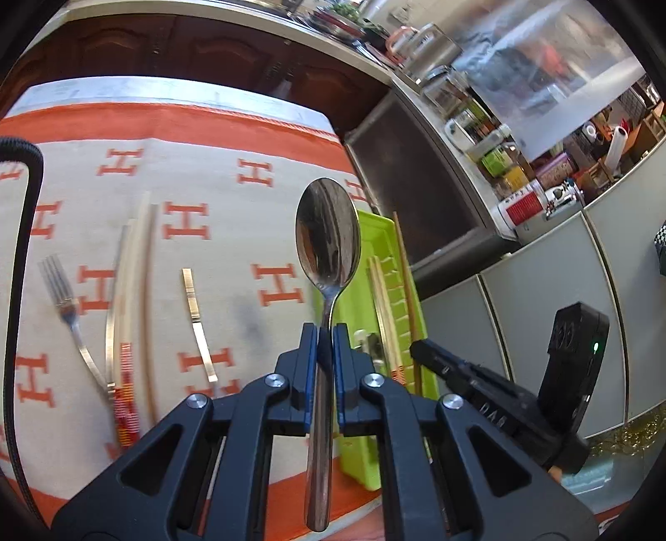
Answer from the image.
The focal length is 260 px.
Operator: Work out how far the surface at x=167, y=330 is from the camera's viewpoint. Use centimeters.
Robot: approx. 17.5 cm
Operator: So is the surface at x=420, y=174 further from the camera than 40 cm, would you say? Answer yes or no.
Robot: yes
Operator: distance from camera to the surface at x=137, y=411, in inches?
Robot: approx. 5.1 in
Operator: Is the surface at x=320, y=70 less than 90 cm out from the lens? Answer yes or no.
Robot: yes
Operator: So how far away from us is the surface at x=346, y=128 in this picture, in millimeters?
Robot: approx. 928 mm
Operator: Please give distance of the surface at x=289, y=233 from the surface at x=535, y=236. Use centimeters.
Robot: approx. 73.1 cm
